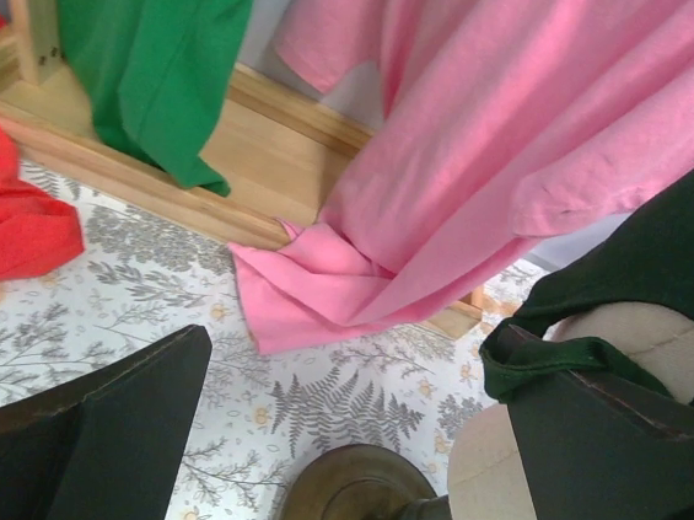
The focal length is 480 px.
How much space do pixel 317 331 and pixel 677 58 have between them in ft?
1.175

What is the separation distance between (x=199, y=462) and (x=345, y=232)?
0.864 feet

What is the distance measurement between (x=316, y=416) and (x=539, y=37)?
36.0 centimetres

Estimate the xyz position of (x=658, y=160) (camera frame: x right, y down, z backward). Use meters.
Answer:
(0.181, -0.058, -0.270)

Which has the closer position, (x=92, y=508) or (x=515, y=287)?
(x=92, y=508)

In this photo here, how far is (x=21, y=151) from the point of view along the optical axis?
46.3 centimetres

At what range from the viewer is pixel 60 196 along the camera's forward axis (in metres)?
0.466

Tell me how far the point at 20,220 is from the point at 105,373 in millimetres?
367

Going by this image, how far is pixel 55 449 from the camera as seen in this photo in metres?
0.076

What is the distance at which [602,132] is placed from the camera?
0.275 meters

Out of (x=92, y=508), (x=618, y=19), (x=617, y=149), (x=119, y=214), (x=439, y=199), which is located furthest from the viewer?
(x=119, y=214)

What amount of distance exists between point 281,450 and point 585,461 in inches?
13.99

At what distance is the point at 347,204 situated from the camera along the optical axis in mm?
520

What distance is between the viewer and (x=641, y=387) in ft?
0.301

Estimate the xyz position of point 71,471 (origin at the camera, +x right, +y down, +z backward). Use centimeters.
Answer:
(-4.7, 3.6, -8.1)

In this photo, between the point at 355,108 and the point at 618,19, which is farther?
the point at 355,108

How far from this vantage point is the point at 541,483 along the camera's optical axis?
0.371 feet

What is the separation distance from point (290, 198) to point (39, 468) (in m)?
0.516

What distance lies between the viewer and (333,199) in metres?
0.550

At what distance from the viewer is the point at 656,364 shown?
10.1cm

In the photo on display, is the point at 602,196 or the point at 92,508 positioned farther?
the point at 602,196

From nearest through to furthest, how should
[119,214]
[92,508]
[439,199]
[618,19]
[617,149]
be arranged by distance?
[92,508]
[617,149]
[618,19]
[439,199]
[119,214]

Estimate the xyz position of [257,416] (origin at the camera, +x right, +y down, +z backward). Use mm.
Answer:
(-79, 137, -416)
